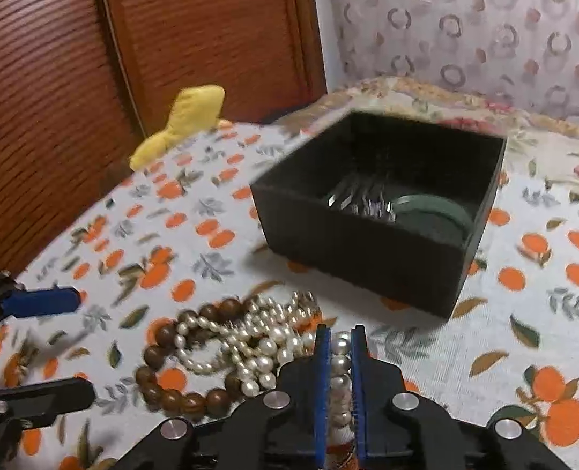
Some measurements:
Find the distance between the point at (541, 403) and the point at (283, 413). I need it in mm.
Approximately 131 mm.
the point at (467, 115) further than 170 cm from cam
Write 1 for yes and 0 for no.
0
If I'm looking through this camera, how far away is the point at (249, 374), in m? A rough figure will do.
Approximately 0.14 m.
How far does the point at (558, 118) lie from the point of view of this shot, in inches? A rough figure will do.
Approximately 53 in.
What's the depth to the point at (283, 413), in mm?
Approximately 72 mm.
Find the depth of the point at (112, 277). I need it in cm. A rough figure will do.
Approximately 25 cm.
